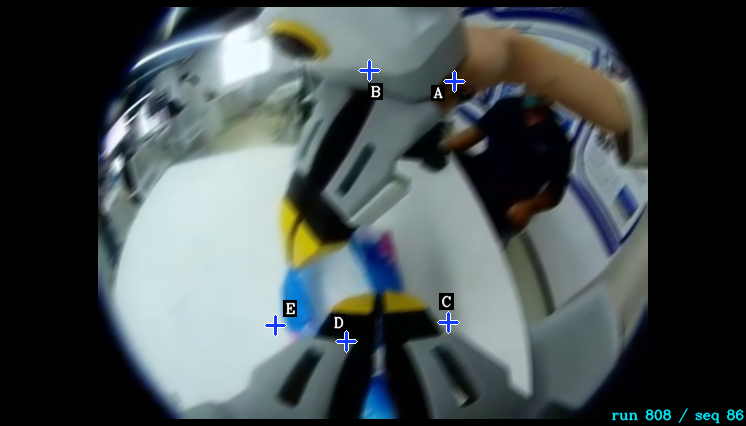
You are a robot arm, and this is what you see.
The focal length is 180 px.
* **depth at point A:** 6.3 cm.
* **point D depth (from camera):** 5.7 cm.
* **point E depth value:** 16.4 cm.
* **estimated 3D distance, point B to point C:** 25.5 cm.
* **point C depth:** 19.1 cm.
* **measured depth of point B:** 5.0 cm.
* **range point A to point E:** 27.6 cm.
